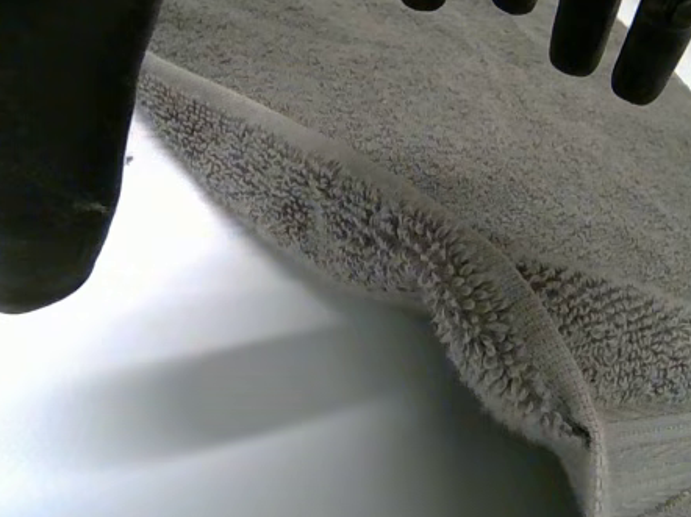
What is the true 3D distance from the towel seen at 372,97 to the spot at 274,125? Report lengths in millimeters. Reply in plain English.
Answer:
Measured in 3D, the distance from the towel seen at 372,97 to the spot at 274,125 is 95 mm.
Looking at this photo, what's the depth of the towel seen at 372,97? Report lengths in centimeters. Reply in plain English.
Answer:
The towel seen at 372,97 appears at a camera distance of 26.1 cm.
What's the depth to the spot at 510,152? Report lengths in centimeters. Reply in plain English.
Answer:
The spot at 510,152 has a depth from the camera of 27.3 cm.
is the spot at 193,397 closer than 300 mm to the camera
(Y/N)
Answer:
Y
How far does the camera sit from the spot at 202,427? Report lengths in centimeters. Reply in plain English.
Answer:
In camera coordinates, the spot at 202,427 has a depth of 15.1 cm.
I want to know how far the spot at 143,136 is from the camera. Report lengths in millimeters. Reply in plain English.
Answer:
Seen from the camera, the spot at 143,136 lies at a depth of 198 mm.
